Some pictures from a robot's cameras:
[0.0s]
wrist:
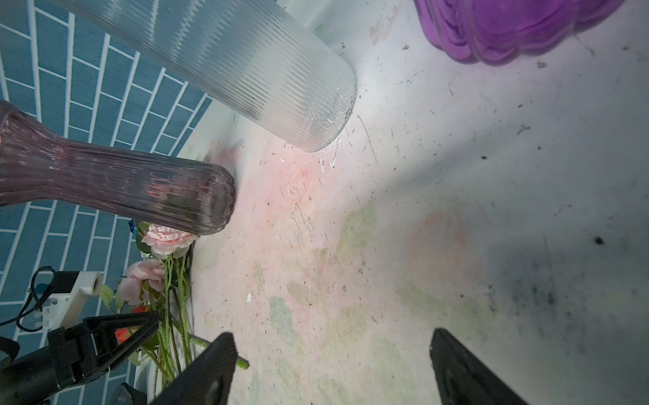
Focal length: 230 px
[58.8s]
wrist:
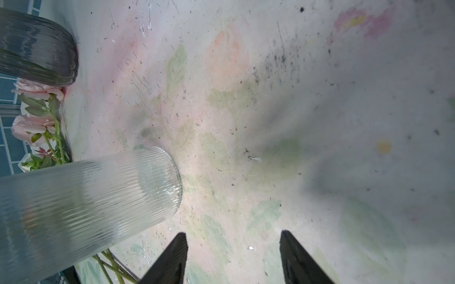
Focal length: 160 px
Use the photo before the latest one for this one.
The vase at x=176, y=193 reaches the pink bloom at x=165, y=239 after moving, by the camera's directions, 2.6 inches to the left, 2.6 inches down and 2.9 inches forward.
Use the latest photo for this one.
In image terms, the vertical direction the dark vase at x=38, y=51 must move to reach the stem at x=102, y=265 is down.
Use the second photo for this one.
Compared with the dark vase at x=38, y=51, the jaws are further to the right in the image.
